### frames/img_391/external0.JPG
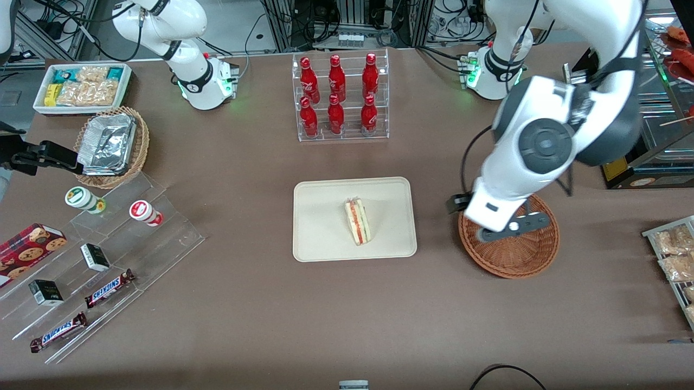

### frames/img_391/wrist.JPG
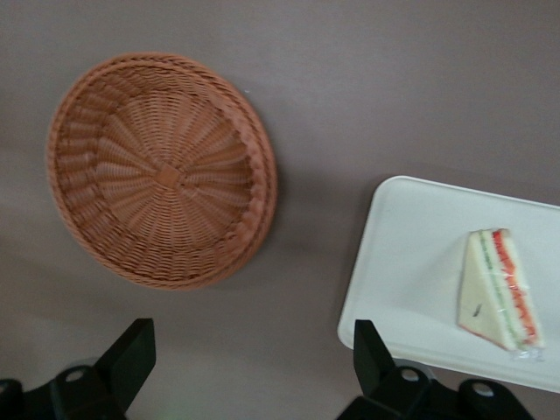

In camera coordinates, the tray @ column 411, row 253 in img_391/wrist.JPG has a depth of 46.2 centimetres.
